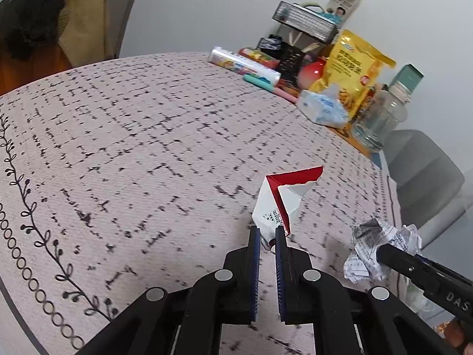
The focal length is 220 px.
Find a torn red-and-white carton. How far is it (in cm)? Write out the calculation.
Location: (282, 192)
Opposite edges: (261, 187), (298, 207)
Size in the image = sqrt((298 - 261)**2 + (207 - 187)**2) = 42 px
Physical size ~ 3.1 cm
Distance = focal length * physical size / size in the image = 220 * 3.1 / 42 = 16.2 cm
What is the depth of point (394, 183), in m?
0.546
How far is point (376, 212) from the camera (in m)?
0.377
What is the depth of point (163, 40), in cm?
116.1
